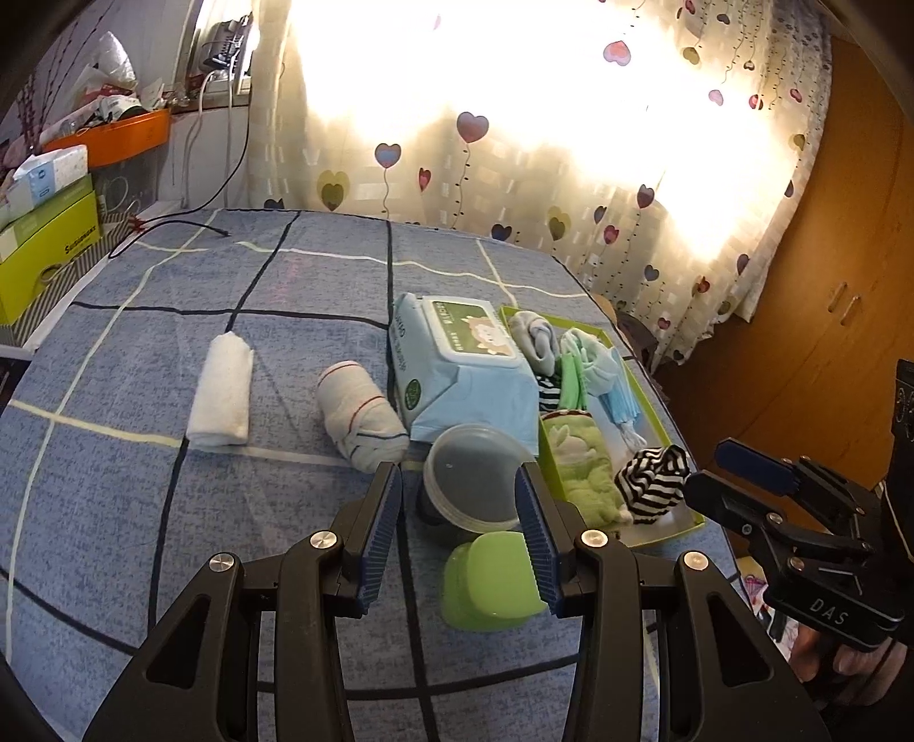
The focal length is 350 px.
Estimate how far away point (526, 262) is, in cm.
59.4
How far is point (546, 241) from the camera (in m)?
0.731
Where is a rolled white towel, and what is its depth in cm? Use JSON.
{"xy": [223, 391], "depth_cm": 21.9}
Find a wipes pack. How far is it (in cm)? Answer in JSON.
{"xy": [463, 371], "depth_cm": 23.4}
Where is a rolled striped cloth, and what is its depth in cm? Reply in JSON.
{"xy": [357, 417], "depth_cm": 21.5}
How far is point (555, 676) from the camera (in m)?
0.159
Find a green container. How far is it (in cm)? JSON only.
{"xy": [492, 580], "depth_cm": 15.0}
